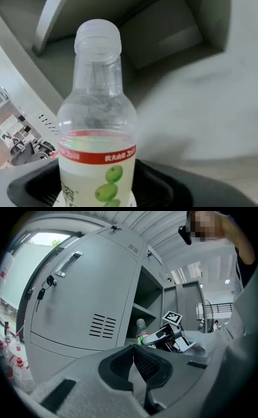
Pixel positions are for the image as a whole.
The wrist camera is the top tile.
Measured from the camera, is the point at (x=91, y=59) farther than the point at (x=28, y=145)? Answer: No.
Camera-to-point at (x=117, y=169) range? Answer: 5.7 cm.
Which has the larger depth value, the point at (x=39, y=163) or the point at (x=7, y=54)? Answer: The point at (x=7, y=54).
